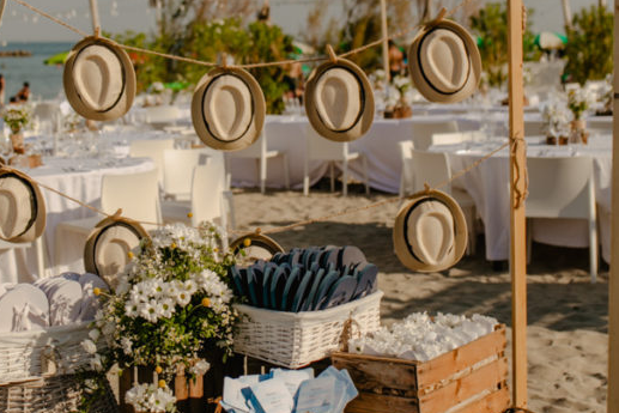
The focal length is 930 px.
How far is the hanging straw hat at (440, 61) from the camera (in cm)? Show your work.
Endpoints: (445, 18), (445, 103)
Real span: about 29.2 cm
Apparent span = 103 - 18 = 85 px
Depth = focal length * real span / apparent span = 930 * 29.2 / 85 = 319.5 cm
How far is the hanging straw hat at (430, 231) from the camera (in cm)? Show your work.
Endpoints: (429, 189), (429, 273)
Real span: about 29.8 cm
Apparent span = 273 - 189 = 84 px
Depth = focal length * real span / apparent span = 930 * 29.8 / 84 = 329.9 cm
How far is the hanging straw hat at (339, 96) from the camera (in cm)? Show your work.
Endpoints: (333, 50), (333, 141)
Real span: about 31.7 cm
Apparent span = 141 - 50 = 91 px
Depth = focal length * real span / apparent span = 930 * 31.7 / 91 = 324.0 cm
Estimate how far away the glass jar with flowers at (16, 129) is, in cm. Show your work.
Endpoints: (18, 104), (13, 153)
Real span: about 32.7 cm
Apparent span = sqrt((18 - 13)^2 + (153 - 104)^2) = 49 px
Depth = focal length * real span / apparent span = 930 * 32.7 / 49 = 620.6 cm
